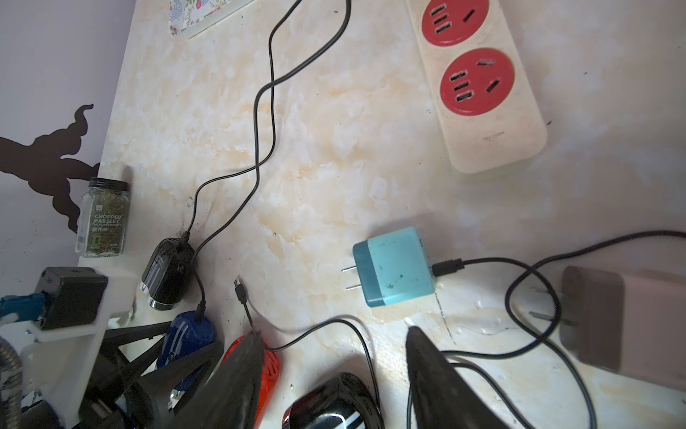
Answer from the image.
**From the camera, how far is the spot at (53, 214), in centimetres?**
45.3 centimetres, roughly.

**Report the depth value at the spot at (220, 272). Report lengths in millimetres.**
It's roughly 266 millimetres from the lens.

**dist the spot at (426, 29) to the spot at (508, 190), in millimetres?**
About 111 millimetres, straight-line.

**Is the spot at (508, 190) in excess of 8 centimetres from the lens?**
yes

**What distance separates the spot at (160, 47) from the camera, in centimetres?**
It's about 37.7 centimetres away.

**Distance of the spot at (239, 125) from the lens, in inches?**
It's about 10.9 inches away.

